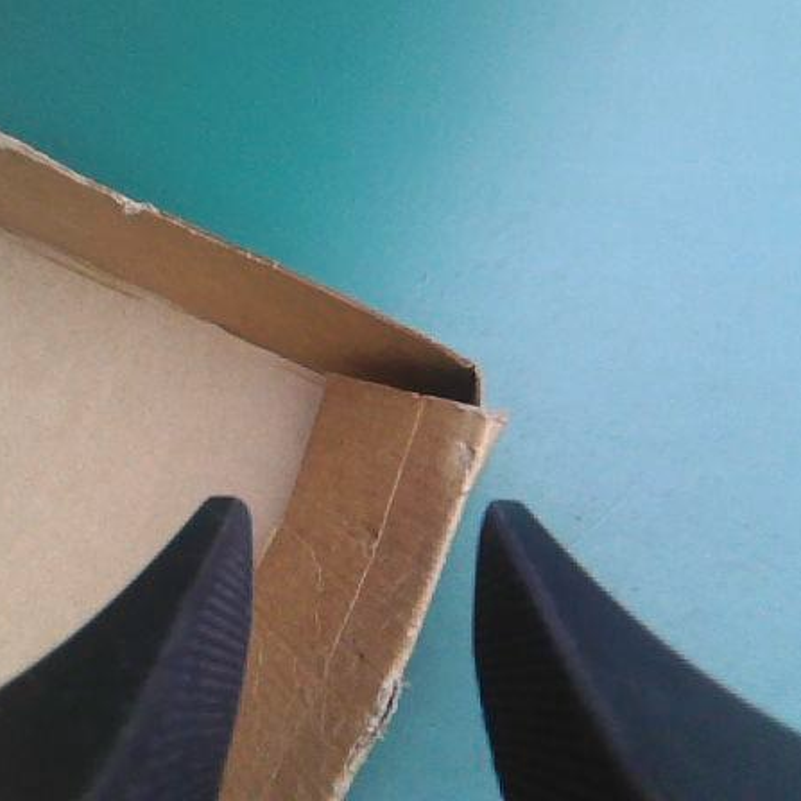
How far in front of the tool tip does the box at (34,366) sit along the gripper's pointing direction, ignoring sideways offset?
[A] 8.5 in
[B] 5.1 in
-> [A] 8.5 in
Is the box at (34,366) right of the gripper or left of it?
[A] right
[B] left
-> [B] left
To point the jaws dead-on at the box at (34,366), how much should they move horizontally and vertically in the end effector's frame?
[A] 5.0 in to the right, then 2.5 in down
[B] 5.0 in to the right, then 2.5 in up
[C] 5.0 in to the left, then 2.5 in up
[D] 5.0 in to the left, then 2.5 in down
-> [D] 5.0 in to the left, then 2.5 in down
